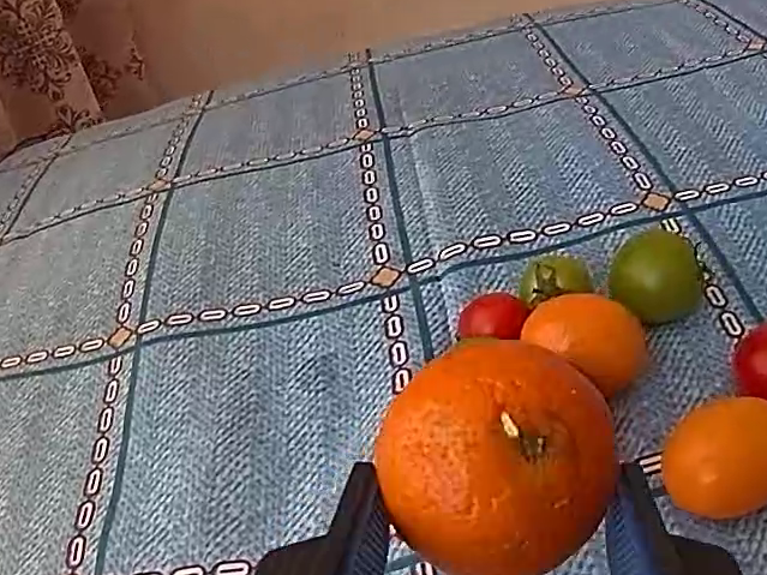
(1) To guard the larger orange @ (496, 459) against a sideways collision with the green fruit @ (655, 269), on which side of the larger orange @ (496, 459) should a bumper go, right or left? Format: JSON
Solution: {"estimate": "right"}
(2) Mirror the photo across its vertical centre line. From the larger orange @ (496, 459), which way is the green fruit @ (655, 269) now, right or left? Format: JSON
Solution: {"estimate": "left"}
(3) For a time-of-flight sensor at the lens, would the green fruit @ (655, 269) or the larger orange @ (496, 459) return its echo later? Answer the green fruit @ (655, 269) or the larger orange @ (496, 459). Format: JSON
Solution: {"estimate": "the green fruit"}
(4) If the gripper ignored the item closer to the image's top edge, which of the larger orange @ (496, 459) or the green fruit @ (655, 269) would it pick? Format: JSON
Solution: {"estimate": "the larger orange"}
